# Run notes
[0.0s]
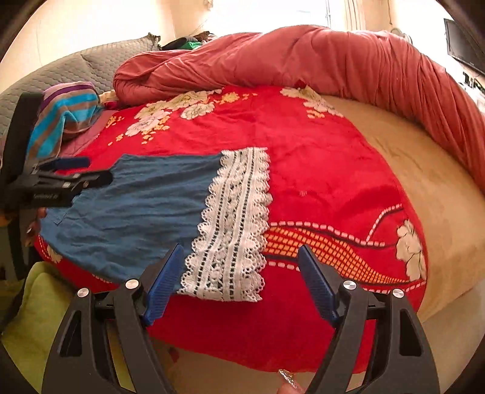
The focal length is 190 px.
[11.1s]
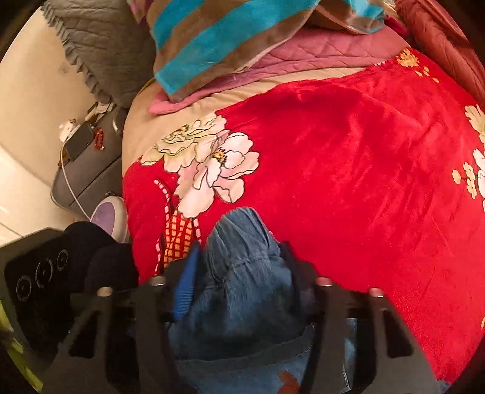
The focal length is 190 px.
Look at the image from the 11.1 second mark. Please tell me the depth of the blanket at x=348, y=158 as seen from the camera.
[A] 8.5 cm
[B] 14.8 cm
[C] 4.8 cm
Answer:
B
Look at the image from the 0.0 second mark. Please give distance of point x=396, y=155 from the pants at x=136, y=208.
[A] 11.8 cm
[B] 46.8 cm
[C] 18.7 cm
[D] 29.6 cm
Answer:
B
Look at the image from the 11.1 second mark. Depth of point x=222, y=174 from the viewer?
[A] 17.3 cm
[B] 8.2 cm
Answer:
A
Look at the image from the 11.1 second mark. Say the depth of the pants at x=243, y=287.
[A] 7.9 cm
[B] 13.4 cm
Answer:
A
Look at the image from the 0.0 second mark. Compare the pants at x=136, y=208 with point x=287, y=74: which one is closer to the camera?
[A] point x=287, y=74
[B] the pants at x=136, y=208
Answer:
B
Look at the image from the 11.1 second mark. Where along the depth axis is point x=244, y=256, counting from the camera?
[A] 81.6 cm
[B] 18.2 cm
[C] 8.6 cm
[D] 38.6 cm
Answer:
C
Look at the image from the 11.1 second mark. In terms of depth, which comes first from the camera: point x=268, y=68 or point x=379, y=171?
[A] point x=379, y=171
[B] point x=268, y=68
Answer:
A
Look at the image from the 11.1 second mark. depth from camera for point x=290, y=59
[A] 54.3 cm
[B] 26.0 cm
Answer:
B
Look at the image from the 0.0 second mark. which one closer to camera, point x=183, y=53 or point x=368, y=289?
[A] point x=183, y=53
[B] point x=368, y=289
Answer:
B
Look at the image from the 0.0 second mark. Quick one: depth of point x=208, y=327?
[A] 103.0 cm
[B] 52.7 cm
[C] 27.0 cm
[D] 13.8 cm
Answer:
D
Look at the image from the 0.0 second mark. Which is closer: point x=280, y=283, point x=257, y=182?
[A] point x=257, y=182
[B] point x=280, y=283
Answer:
B
